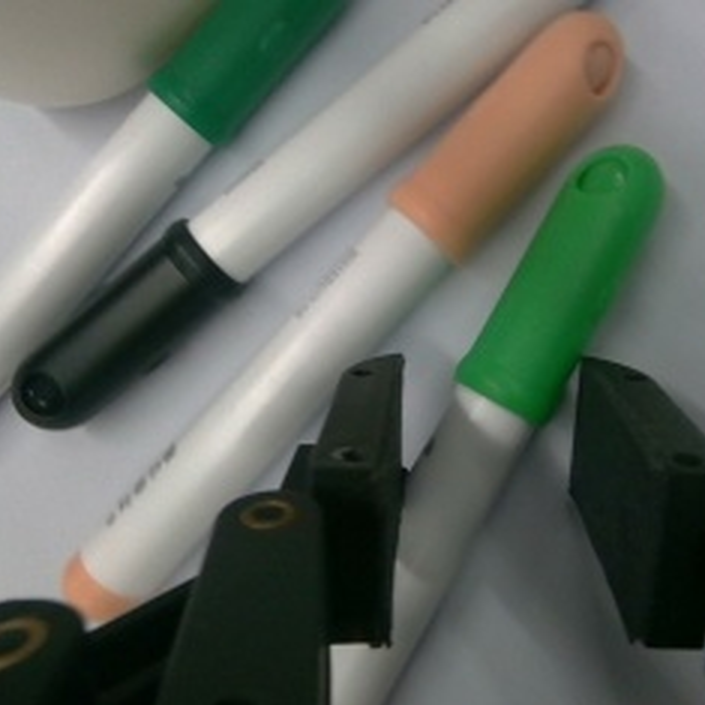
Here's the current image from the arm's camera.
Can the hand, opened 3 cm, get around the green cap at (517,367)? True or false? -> True.
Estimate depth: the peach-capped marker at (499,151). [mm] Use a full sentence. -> In camera coordinates, the peach-capped marker at (499,151) has a depth of 107 mm.
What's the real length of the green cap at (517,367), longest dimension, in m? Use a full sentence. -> Based on the photo, the length of the green cap at (517,367) is estimated at 0.047 m.
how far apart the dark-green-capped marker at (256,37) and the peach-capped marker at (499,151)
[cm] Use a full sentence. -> The segment joining the dark-green-capped marker at (256,37) and the peach-capped marker at (499,151) has a length of 5.1 cm.
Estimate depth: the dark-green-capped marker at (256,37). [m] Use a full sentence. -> The depth of the dark-green-capped marker at (256,37) is 0.119 m.
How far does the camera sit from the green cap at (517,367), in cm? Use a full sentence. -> The green cap at (517,367) sits 10.3 cm from the camera.
